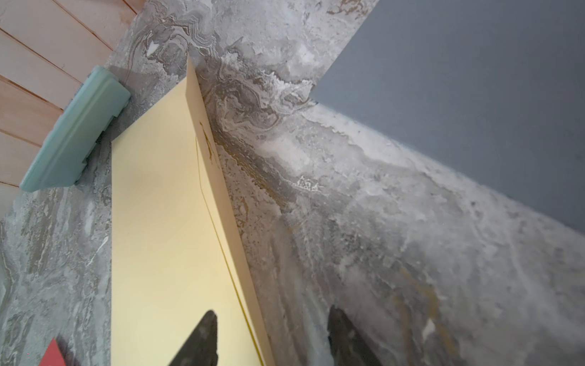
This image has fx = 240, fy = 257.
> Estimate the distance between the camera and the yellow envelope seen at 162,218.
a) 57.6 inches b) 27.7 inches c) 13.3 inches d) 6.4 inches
d
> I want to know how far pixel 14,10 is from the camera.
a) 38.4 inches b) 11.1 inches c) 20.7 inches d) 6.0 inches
b
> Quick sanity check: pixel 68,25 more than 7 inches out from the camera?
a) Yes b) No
a
